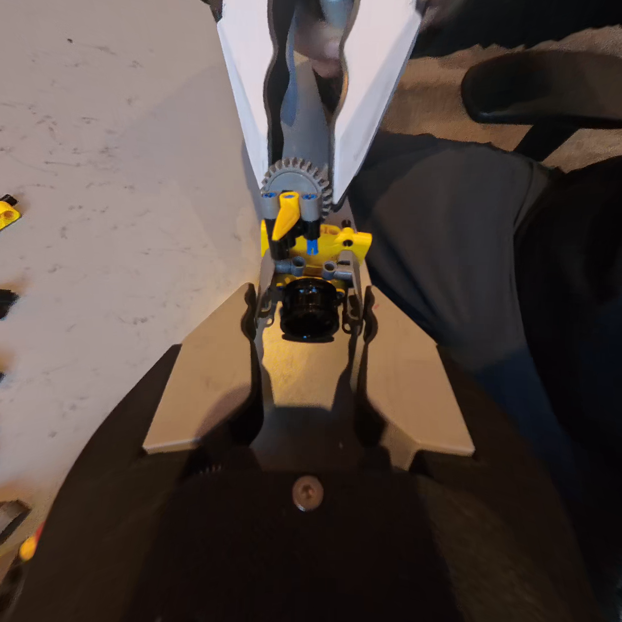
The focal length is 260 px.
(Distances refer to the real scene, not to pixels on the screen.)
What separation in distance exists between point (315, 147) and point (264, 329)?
0.137 meters

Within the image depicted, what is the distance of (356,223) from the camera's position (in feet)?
0.962

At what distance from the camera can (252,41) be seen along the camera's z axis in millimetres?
96

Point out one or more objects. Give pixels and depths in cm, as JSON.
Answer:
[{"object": "black chair", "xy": [538, 91], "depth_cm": 23.4}, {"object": "yellow beam", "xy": [346, 240], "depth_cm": 13.1}, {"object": "black wheel hub", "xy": [308, 314], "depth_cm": 12.4}, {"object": "yellow tooth", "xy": [284, 218], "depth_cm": 9.5}]

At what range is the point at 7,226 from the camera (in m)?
0.147

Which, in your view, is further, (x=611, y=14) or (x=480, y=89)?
(x=480, y=89)

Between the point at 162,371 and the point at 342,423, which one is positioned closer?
the point at 162,371

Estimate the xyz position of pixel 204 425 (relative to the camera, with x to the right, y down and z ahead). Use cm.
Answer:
(-2.7, 2.9, 6.5)

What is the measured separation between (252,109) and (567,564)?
148 millimetres

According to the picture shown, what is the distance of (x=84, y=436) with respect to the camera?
12.6 centimetres

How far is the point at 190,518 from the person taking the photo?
4.6 cm

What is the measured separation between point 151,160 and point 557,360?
35.2cm

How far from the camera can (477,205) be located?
0.296 metres

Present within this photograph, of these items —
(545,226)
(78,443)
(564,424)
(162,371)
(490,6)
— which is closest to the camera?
(162,371)

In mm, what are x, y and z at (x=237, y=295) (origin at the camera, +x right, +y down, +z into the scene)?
(-33, -7, 118)

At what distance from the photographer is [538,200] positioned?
0.294m

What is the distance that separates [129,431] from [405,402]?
0.071m

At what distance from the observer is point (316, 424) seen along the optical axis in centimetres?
14.1
